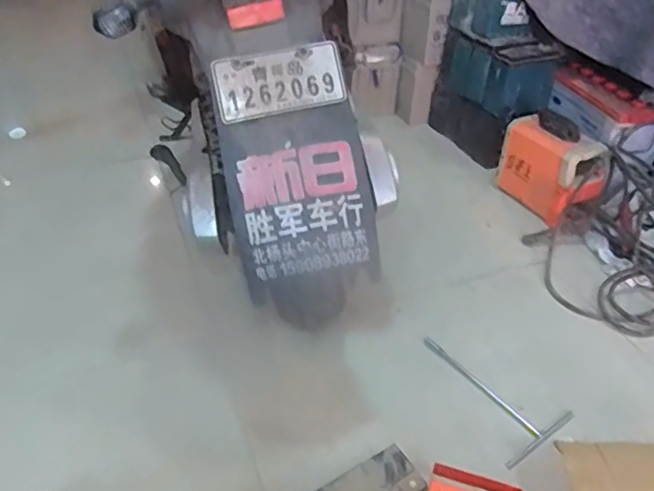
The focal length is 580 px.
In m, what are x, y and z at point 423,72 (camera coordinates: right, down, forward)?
(0.309, -0.555, 1.865)

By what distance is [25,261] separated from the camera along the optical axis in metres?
1.408

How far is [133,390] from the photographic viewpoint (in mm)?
1142

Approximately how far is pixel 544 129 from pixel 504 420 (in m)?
0.787

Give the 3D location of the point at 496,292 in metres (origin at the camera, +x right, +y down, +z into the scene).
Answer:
(0.386, 0.107, 1.327)

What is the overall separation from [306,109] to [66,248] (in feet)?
2.911

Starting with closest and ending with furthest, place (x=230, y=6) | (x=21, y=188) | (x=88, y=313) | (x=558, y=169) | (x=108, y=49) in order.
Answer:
1. (x=230, y=6)
2. (x=88, y=313)
3. (x=558, y=169)
4. (x=21, y=188)
5. (x=108, y=49)

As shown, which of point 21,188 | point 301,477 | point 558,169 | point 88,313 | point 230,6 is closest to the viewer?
point 230,6

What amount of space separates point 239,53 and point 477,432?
75.9 cm

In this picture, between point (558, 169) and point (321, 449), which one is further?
point (558, 169)

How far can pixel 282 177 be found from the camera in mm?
850

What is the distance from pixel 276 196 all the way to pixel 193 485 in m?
0.545

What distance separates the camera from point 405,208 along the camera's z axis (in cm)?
147.0

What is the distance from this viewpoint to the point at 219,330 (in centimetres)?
122.7

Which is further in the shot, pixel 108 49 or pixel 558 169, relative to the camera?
pixel 108 49

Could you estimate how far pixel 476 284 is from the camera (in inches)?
53.03

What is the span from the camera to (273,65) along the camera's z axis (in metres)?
0.852

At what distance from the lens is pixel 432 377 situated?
1137 mm

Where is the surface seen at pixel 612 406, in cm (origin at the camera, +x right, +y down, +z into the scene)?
(51.6, 29.1, 105.3)

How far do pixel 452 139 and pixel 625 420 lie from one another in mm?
1085

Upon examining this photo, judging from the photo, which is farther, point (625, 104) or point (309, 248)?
point (625, 104)

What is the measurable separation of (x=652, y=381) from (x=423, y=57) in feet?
3.804

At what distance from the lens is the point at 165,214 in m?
1.485
